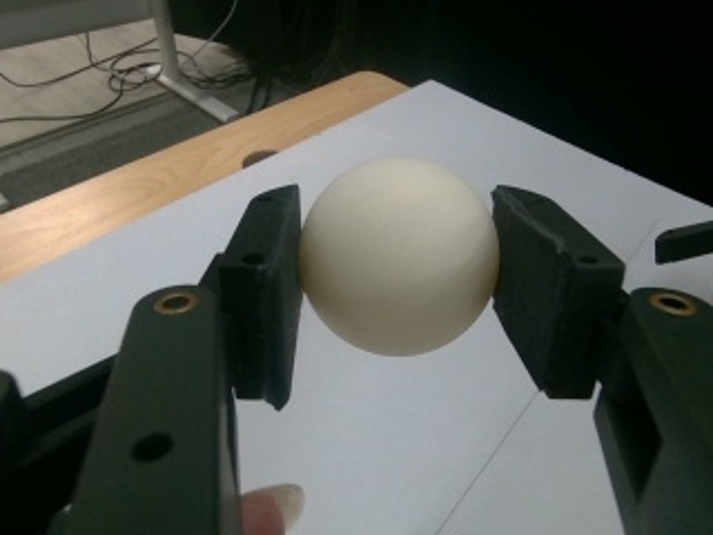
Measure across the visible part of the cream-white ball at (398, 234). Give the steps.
True size ≈ 4.4 cm
Opposite edges: (398, 159), (398, 355)
Apparent size = 355 - 159 = 196 px
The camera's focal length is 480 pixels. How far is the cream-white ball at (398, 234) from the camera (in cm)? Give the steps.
Distance from the camera = focal length × true size / apparent size = 480 × 4.4 / 196 = 10.8 cm
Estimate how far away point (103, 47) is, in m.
2.09
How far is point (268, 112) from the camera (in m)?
0.55
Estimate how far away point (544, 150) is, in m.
0.51
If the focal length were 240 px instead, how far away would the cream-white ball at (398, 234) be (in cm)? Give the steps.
Distance from the camera = focal length × true size / apparent size = 240 × 4.4 / 196 = 5.4 cm
